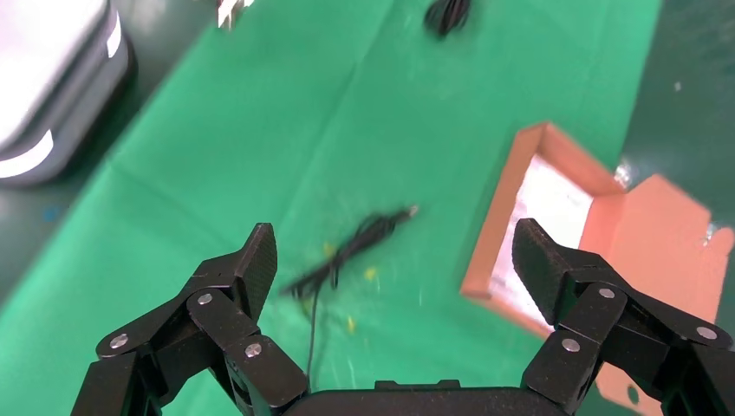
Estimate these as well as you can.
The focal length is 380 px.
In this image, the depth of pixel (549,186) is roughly 54 cm.
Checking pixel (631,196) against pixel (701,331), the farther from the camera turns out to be pixel (631,196).
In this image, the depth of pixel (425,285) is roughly 44 cm.
